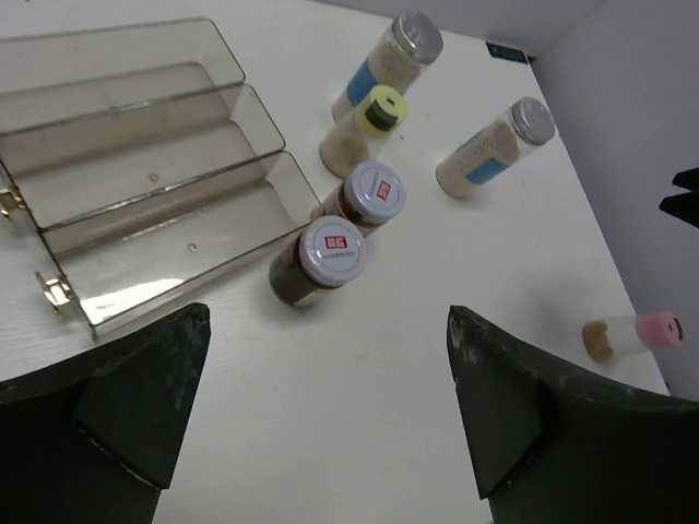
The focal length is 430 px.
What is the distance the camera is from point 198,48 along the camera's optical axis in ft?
1.583

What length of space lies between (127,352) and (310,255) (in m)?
0.264

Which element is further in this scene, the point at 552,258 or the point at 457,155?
the point at 552,258

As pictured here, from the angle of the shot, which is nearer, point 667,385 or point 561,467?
point 561,467

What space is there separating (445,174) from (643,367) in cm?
46.3

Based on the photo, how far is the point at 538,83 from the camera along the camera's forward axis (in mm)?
886

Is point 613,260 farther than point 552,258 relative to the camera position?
Yes

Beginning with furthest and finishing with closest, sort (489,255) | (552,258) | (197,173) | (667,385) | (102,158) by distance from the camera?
(667,385) > (552,258) > (489,255) > (197,173) > (102,158)

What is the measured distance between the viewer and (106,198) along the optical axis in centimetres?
39.0

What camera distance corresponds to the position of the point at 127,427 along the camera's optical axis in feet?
0.308

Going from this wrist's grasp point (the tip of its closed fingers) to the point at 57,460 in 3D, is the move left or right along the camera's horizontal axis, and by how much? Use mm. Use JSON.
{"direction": "left", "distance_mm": 43}

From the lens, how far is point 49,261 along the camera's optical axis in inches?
13.90

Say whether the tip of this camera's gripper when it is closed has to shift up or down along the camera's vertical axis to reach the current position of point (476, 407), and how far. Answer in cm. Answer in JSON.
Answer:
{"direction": "down", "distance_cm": 2.1}

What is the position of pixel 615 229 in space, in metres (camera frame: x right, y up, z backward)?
(0.509, 0.068, -0.789)

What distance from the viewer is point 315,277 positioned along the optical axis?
366 millimetres

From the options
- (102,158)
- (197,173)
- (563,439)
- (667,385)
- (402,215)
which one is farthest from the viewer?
(667,385)

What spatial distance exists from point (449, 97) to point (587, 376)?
66.8 cm

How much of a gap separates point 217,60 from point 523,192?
49.0 centimetres

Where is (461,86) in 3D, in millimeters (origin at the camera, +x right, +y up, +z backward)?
(197, 294, -699)

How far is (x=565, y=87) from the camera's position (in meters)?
0.841

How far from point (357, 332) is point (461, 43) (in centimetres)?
57.1

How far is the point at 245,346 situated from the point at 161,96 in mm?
275

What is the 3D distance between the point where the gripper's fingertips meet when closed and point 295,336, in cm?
29.0

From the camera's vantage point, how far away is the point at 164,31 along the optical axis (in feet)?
1.533

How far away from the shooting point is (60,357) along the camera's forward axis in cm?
33.6

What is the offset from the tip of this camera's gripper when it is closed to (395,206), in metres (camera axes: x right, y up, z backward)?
(0.058, 0.074, -0.269)

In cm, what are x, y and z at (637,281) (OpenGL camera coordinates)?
(53.5, -2.7, -76.7)
